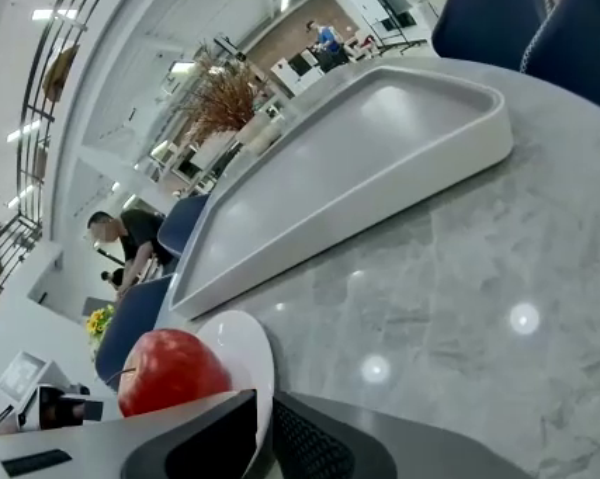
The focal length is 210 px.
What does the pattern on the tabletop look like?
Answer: Grey, marble-like mottling
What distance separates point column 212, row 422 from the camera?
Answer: 5.6 cm
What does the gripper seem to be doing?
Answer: It seems to be reaching toward or handling a white, plate-like object beside the red apple.
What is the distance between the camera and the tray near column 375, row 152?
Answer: 16.3 cm
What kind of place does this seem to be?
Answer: It looks like a large, bright indoor workspace with people, chairs and equipment in the background.
